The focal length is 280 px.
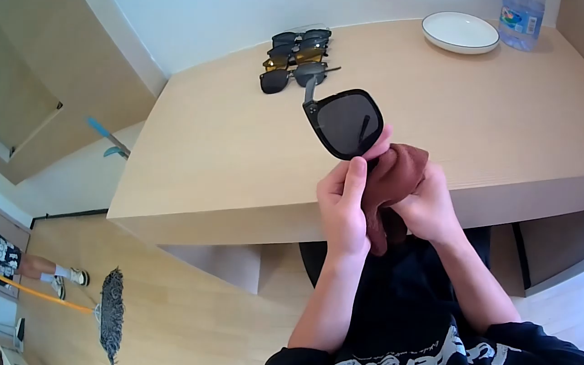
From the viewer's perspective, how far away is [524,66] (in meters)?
0.40

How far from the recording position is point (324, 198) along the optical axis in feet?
0.93

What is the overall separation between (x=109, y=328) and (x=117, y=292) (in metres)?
0.23

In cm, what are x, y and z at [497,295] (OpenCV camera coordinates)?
(26.2, 14.7, 26.5)

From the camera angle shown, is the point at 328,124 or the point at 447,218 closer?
the point at 447,218

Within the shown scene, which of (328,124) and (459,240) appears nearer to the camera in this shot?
(459,240)

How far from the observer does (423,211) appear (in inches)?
10.07

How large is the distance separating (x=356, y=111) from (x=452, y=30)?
0.36 metres

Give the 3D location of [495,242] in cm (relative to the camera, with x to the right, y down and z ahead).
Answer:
(90.0, 26.7, 97.8)

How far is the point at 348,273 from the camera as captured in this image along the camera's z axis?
0.970ft

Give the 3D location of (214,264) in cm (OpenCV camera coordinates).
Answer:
(-26.9, 27.2, 89.3)

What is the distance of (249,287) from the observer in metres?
1.08

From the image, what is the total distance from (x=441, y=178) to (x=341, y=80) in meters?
0.32

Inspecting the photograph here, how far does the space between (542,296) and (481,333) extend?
80.3 centimetres

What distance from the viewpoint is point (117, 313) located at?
124.1 centimetres

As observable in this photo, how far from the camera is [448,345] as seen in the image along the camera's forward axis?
0.748 feet

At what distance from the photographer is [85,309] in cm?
125.0

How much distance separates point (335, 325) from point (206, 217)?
1.31m

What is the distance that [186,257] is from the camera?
0.85 meters

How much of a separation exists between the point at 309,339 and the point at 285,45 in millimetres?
589
